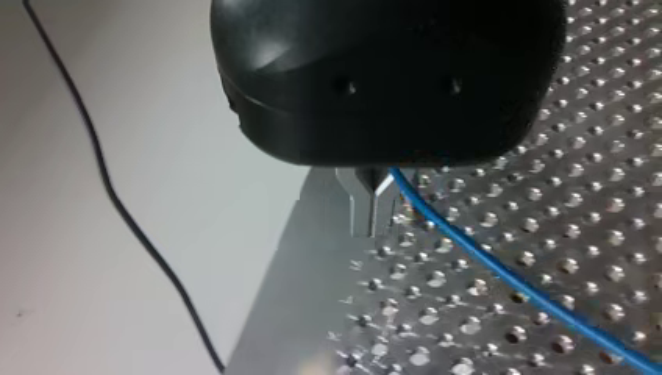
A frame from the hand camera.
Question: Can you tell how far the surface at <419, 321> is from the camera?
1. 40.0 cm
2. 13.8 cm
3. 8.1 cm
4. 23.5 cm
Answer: 4. 23.5 cm

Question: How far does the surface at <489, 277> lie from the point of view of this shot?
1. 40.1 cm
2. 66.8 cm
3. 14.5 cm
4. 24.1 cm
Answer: 4. 24.1 cm

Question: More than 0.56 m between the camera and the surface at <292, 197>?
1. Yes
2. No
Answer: 2. No

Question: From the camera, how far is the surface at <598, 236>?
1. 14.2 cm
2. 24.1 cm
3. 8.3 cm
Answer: 2. 24.1 cm

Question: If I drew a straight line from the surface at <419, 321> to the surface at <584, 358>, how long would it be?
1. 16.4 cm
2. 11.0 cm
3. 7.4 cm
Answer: 3. 7.4 cm

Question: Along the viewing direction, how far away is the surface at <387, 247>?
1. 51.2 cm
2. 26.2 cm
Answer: 2. 26.2 cm

